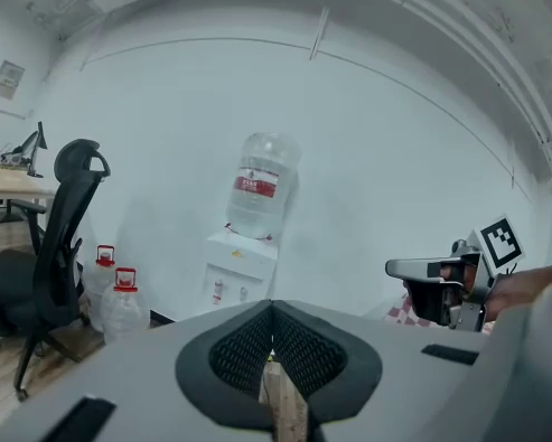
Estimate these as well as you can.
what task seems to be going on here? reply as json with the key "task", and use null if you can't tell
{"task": null}
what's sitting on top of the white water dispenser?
a big clear water bottle
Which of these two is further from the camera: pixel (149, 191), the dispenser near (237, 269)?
pixel (149, 191)
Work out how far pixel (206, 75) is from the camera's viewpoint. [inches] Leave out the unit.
32.8
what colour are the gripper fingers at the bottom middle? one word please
black
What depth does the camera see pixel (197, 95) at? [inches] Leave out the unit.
33.2
